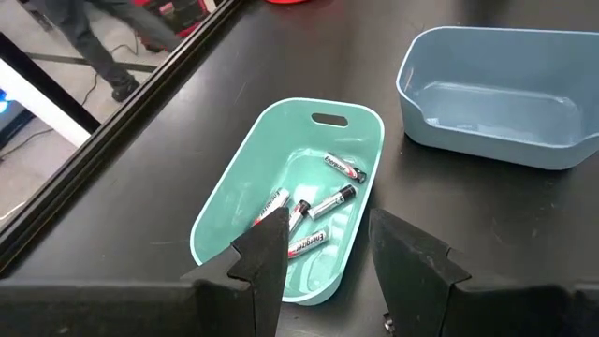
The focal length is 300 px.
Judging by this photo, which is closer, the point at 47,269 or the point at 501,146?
the point at 501,146

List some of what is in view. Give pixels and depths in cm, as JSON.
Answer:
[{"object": "teal rectangular plastic tray", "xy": [225, 220], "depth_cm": 22.8}]

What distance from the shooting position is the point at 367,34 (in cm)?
38.8

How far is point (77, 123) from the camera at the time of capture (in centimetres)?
151.2

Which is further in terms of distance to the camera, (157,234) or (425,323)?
(157,234)

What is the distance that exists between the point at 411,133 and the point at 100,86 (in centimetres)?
276.1

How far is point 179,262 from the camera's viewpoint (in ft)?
0.84

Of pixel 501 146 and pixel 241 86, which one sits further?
pixel 241 86

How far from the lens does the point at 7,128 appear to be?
219.7 centimetres

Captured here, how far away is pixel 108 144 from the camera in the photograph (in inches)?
14.11

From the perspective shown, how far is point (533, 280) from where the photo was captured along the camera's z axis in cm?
19.5

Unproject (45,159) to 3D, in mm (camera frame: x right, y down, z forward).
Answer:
(-1635, -75, 1909)

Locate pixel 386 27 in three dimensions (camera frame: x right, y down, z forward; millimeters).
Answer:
(108, -185, 388)

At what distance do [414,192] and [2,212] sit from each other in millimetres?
2331

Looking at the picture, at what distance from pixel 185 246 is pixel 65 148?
221.2 centimetres

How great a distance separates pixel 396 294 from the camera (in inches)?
3.23

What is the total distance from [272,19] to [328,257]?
1.265 ft

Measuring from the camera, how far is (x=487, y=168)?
24.7 centimetres
